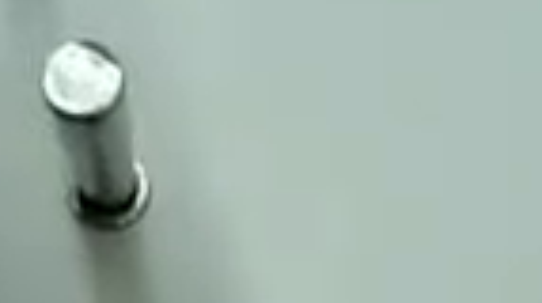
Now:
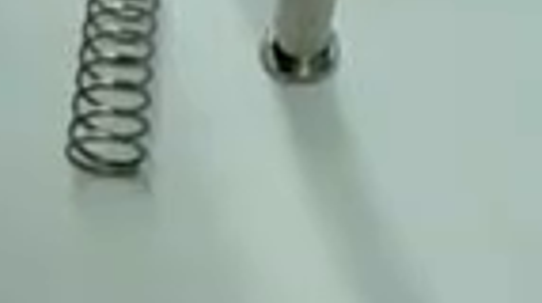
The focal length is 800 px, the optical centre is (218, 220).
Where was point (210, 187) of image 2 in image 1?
out of view
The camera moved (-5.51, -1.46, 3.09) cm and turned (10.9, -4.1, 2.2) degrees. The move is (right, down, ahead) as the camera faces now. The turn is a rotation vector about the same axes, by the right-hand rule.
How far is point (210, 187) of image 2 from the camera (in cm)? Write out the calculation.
In image 1: out of view, so can't triangulate
Depth ≈ 15.3 cm
